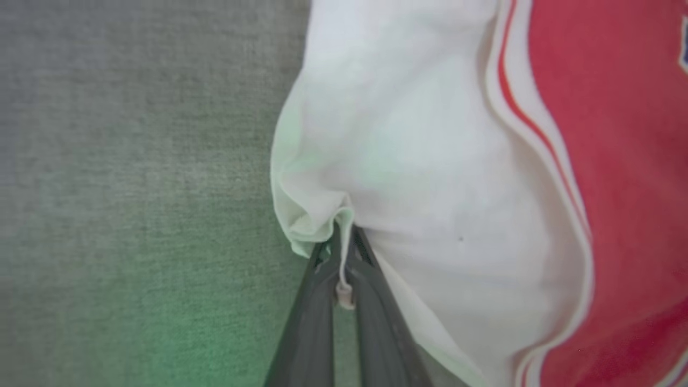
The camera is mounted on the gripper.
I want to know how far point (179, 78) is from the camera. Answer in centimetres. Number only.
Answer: 7.2
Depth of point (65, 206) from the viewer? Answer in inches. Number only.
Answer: 2.8
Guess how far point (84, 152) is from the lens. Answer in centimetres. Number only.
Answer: 7.1
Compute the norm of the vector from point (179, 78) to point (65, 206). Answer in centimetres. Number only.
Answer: 4.9
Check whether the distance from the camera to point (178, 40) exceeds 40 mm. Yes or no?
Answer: Yes
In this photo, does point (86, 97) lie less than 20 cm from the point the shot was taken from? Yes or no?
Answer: Yes
